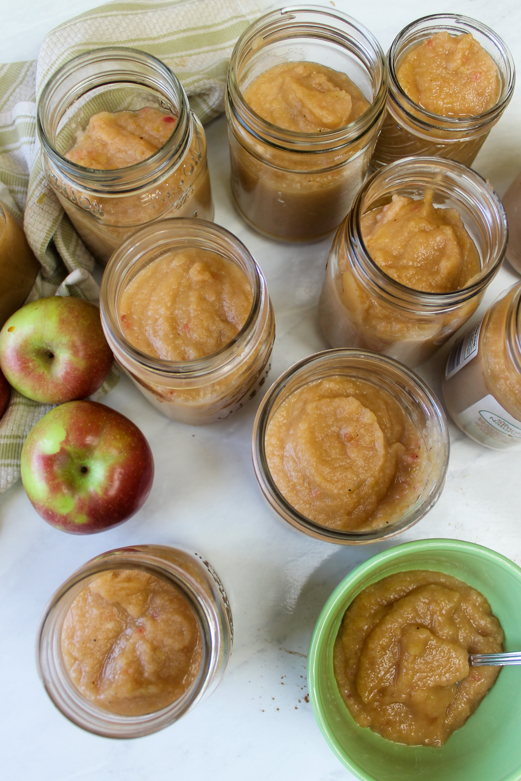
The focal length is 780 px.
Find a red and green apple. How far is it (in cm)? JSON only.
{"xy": [86, 467], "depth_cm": 39.1}
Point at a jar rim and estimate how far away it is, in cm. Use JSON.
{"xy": [375, 365], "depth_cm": 37.5}
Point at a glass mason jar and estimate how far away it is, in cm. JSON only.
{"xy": [291, 158], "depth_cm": 37.1}
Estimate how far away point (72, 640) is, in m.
0.370
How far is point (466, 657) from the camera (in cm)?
37.2
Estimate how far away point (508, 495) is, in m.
0.424
